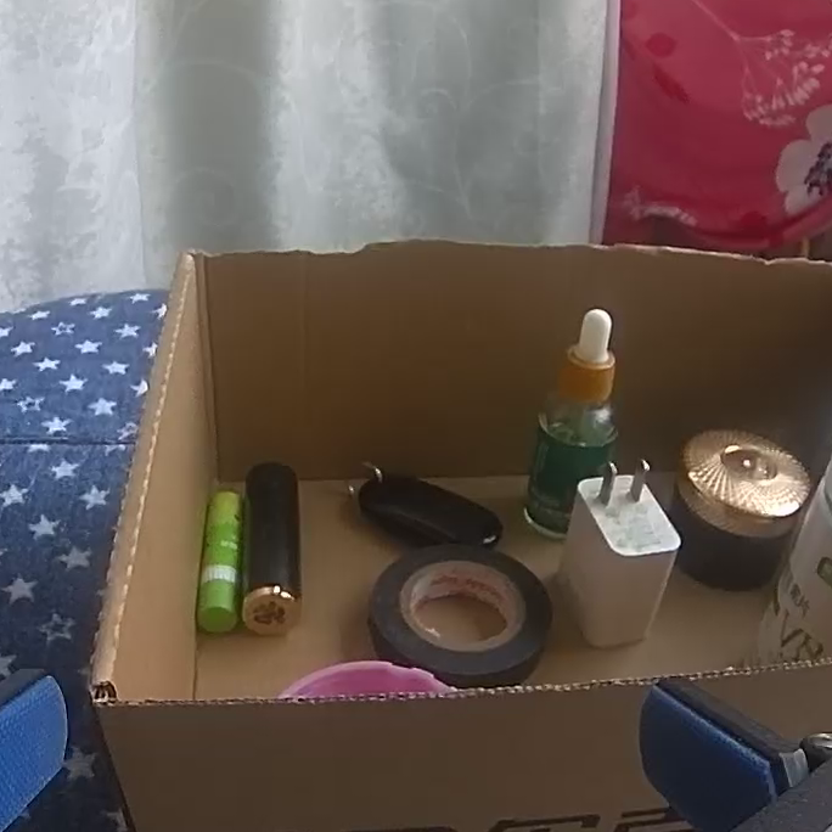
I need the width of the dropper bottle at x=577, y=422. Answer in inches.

Approximately 1.2 in.

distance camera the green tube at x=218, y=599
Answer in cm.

32.4 cm from the camera.

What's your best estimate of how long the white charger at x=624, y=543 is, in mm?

Around 67 mm, longest side.

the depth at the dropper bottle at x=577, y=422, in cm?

Close to 34.5 cm.

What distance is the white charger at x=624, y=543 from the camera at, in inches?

Roughly 12.0 in from the viewpoint.

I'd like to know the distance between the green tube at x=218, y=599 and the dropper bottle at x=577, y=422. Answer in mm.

About 151 mm, straight-line.

